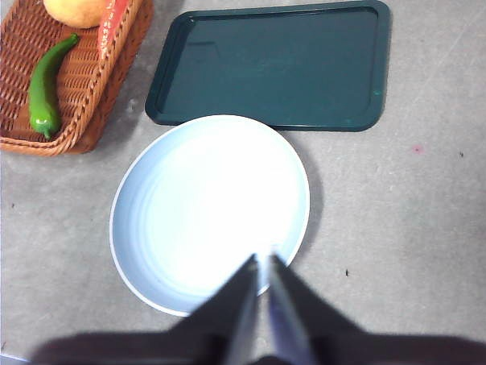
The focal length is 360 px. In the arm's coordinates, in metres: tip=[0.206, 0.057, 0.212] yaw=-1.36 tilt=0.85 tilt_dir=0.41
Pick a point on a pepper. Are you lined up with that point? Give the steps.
Pepper: at (44, 85)
Where the gripper would land if lowered vertically: (315, 333)
Error right in the image ≈ -0.303 m
Error up in the image ≈ 0.273 m
Image right, in the arm's axes = (cos(yaw), sin(yaw)) = (cos(-1.36), sin(-1.36)) = (0.209, -0.978)
Image up, in the arm's axes = (-sin(yaw), cos(yaw)) = (0.978, 0.209)
Move = error right × image right + error up × image up = -0.303 × (0.209, -0.978) + 0.273 × (0.978, 0.209) = (0.204, 0.353) m
Target = tip + move = (0.206, 0.057) + (0.204, 0.353) = (0.410, 0.410) m
Length of the move = √(0.204² + 0.353²) = 0.408 m
Lined up (within 0.02 m)? 0.408 ≥ 0.02, so no
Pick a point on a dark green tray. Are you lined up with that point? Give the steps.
Dark green tray: at (273, 64)
Where the gripper would land if lowered vertically: (315, 333)
Error right in the image ≈ -0.030 m
Error up in the image ≈ 0.280 m
Image right, in the arm's axes = (cos(yaw), sin(yaw)) = (cos(-1.36), sin(-1.36)) = (0.209, -0.978)
Image up, in the arm's axes = (-sin(yaw), cos(yaw)) = (0.978, 0.209)
Move = error right × image right + error up × image up = -0.030 × (0.209, -0.978) + 0.280 × (0.978, 0.209) = (0.268, 0.088) m
Target = tip + move = (0.206, 0.057) + (0.268, 0.088) = (0.474, 0.145) m
Length of the move = √(0.268² + 0.088²) = 0.282 m
Lined up (within 0.02 m)? 0.282 ≥ 0.02, so no
